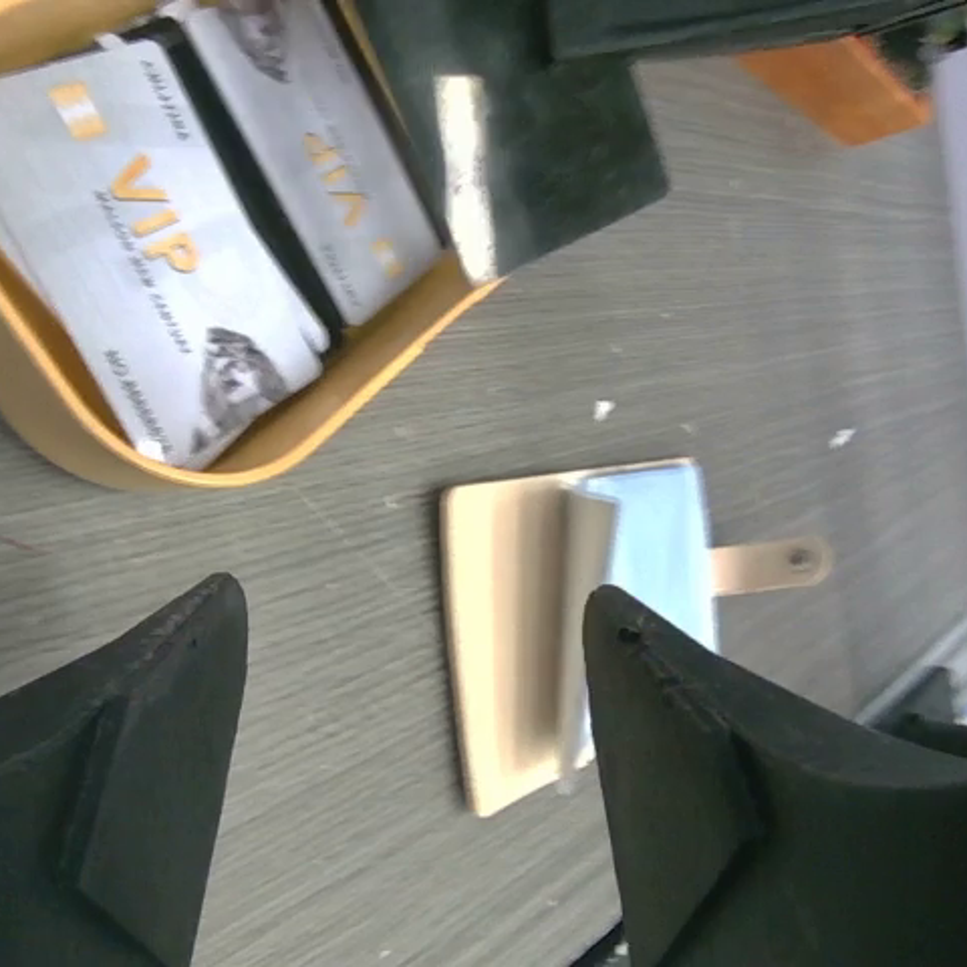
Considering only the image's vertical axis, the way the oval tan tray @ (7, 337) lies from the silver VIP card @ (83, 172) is down.
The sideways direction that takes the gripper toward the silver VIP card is left.
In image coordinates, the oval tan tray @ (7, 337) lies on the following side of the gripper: left.
